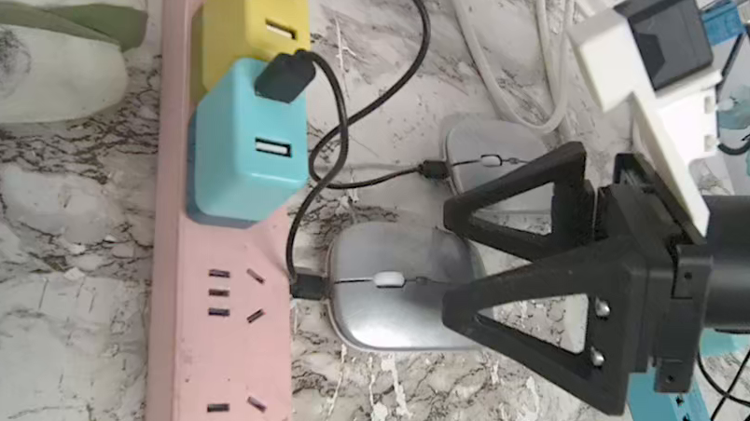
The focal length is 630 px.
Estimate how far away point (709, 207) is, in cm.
25.5
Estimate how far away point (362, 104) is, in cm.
34.2
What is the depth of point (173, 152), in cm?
23.0
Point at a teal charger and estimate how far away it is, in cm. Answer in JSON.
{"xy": [247, 129], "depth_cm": 19.3}
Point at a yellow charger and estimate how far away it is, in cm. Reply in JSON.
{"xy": [254, 16], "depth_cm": 20.8}
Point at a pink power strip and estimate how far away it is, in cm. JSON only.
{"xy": [222, 322], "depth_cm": 21.4}
